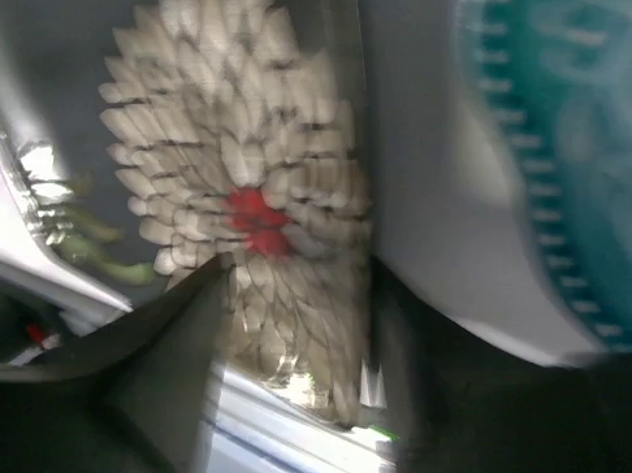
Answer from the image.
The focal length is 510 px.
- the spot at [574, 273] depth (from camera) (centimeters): 8.3
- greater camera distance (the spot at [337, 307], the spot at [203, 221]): spot at [203, 221]
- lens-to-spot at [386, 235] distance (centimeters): 13.7
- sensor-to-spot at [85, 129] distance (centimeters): 19.2
